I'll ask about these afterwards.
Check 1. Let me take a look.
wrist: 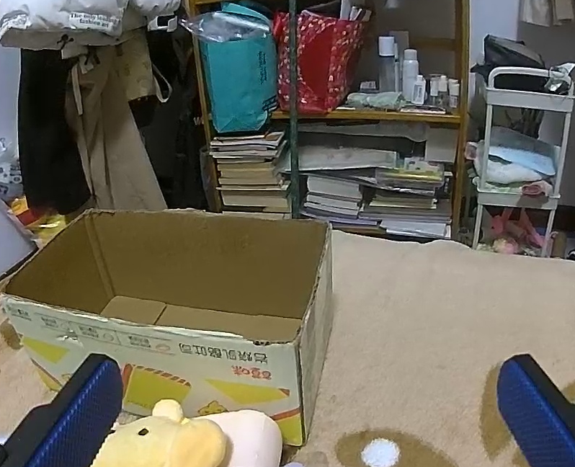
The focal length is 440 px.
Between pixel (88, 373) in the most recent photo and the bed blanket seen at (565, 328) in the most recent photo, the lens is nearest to pixel (88, 373) in the most recent photo.
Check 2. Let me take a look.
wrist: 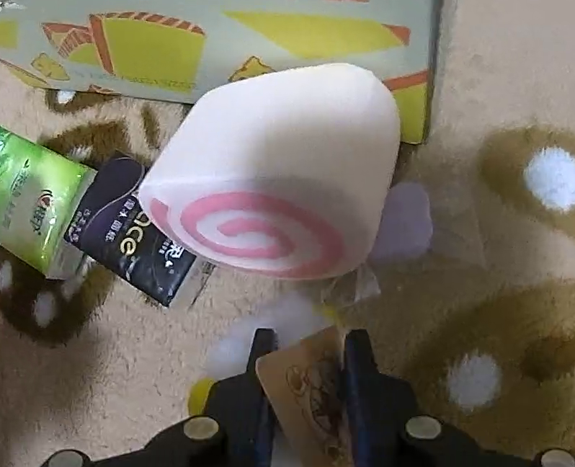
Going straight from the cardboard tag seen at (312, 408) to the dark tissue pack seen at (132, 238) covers 10.8 cm.
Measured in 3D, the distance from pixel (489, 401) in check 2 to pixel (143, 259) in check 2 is 14.2 cm.
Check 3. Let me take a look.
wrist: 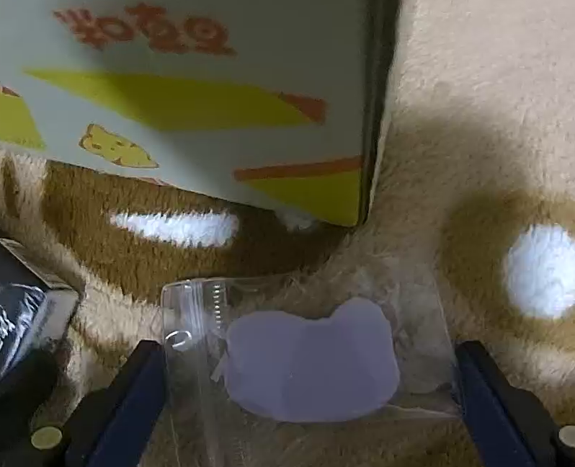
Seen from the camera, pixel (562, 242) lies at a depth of 11.2 cm.
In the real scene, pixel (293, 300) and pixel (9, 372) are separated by 8.6 cm, point to point.
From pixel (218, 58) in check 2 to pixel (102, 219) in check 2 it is 8.2 cm.
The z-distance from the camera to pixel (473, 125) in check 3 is 12.6 cm.
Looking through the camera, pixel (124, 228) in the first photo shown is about 41.0 cm away.
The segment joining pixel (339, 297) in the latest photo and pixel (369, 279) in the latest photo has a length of 0.9 cm.
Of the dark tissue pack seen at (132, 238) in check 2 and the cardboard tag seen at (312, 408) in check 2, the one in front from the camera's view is the cardboard tag.
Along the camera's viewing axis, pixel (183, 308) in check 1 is 44.2 cm out.
